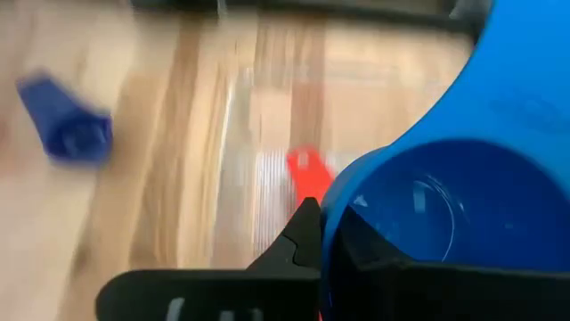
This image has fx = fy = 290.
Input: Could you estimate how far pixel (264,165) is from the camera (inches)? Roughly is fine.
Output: About 11 in
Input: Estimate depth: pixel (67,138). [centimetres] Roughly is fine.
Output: About 26 cm
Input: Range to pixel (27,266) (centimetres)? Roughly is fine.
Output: About 23 cm
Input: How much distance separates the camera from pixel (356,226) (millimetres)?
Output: About 80 mm
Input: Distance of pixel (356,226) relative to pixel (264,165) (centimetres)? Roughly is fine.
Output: About 20 cm
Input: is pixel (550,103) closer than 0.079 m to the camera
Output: No
